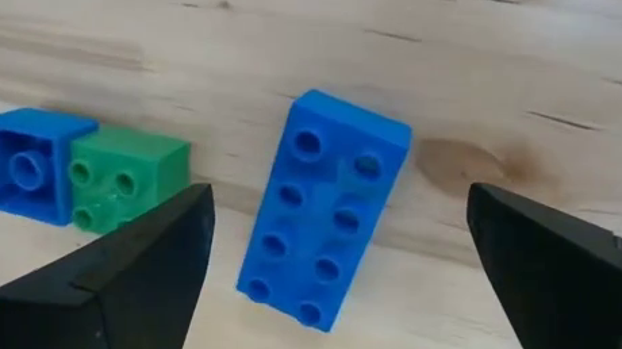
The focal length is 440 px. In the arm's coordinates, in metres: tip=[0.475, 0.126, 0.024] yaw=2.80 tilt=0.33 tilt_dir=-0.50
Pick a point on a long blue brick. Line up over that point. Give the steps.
Long blue brick: pixel (325, 210)
Going straight down, the gripper lands at: (354, 189)
Offset right in the image ≈ -0.008 m
Offset up in the image ≈ -0.007 m
Image right, in the arm's axes = (cos(yaw), sin(yaw)) = (cos(2.80), sin(2.80)) = (-0.942, 0.335)
Image up, in the arm's axes = (-sin(yaw), cos(yaw)) = (-0.335, -0.942)
Move = offset right × image right + offset up × image up = -0.008 × (-0.942, 0.335) + (-0.007) × (-0.335, -0.942) = (0.010, 0.004) m
New position = tip + move = (0.475, 0.126) + (0.010, 0.004) = (0.485, 0.130) m
Length of the move = √(0.010² + 0.004²) = 0.011 m
Lined up already (within 0.02 m)? 0.011 < 0.02, so yes
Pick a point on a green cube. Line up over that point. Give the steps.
Green cube: pixel (129, 179)
Going straight down, the gripper lands at: (354, 189)
Offset right in the image ≈ -0.071 m
Offset up in the image ≈ -0.007 m, ignoring height (the point only appears above the landing spot because of the viewpoint)
Image right, in the arm's axes = (cos(yaw), sin(yaw)) = (cos(2.80), sin(2.80)) = (-0.942, 0.335)
Image up, in the arm's axes = (-sin(yaw), cos(yaw)) = (-0.335, -0.942)
Move = offset right × image right + offset up × image up = -0.071 × (-0.942, 0.335) + (-0.007) × (-0.335, -0.942) = (0.069, -0.017) m
New position = tip + move = (0.475, 0.126) + (0.069, -0.017) = (0.544, 0.109) m
Length of the move = √(0.069² + (-0.017)²) = 0.071 m
Lined up already (within 0.02 m)? 0.071 ≥ 0.02, so no
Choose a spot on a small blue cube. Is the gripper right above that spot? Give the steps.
Small blue cube: pixel (25, 157)
Going straight down, the gripper lands at: (354, 189)
Offset right in the image ≈ -0.107 m
Offset up in the image ≈ -0.002 m
Image right, in the arm's axes = (cos(yaw), sin(yaw)) = (cos(2.80), sin(2.80)) = (-0.942, 0.335)
Image up, in the arm's axes = (-sin(yaw), cos(yaw)) = (-0.335, -0.942)
Move = offset right × image right + offset up × image up = -0.107 × (-0.942, 0.335) + (-0.002) × (-0.335, -0.942) = (0.101, -0.034) m
New position = tip + move = (0.475, 0.126) + (0.101, -0.034) = (0.576, 0.092) m
Length of the move = √(0.101² + (-0.034)²) = 0.107 m
Lined up (within 0.02 m)? 0.107 ≥ 0.02, so no
